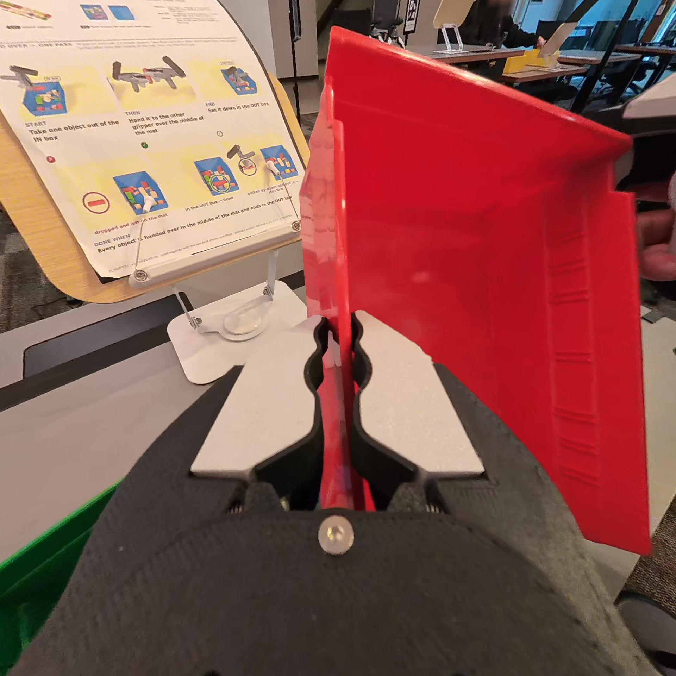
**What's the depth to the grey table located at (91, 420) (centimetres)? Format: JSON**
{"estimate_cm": 38.2}

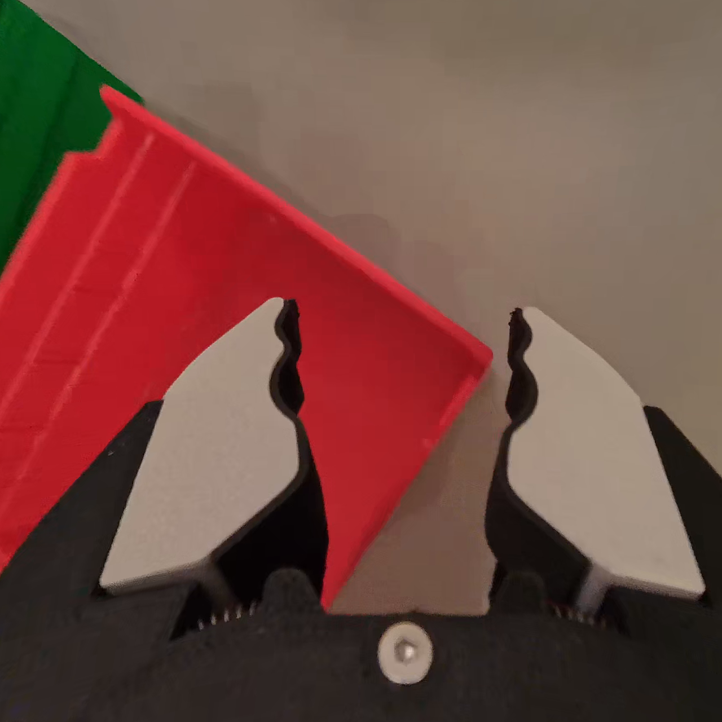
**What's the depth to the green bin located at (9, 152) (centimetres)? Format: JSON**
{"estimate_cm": 28.9}

